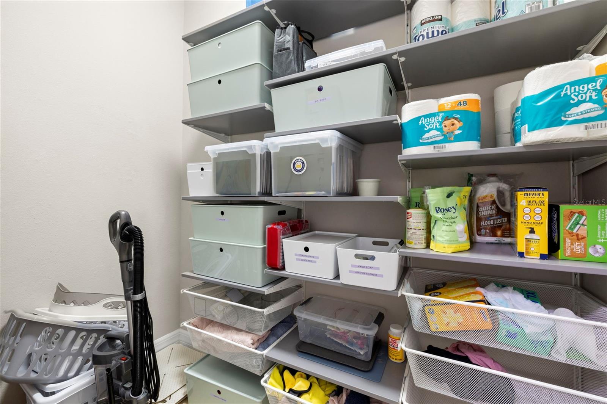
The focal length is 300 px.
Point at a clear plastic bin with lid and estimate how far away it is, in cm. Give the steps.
Position in the image: (314, 164)
Opposite edges: (272, 164), (357, 163)
Size in pixels = √((357 − 272)² + (164 − 163)²) = 85 px
True size ≈ 32.1 cm
Distance = focal length × true size ÷ size in pixels = 300 × 32.1 ÷ 85 = 113.3 cm
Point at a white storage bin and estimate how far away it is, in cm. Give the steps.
Position in the image: (334, 98)
Opposite edges: (274, 111), (394, 89)
Size in pixels = √((394 − 274)² + (111 − 89)²) = 122 px
True size ≈ 45.5 cm
Distance = focal length × true size ÷ size in pixels = 300 × 45.5 ÷ 122 = 111.9 cm
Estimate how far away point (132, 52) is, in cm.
160.6
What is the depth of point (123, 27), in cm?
156.4
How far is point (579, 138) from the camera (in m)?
0.767
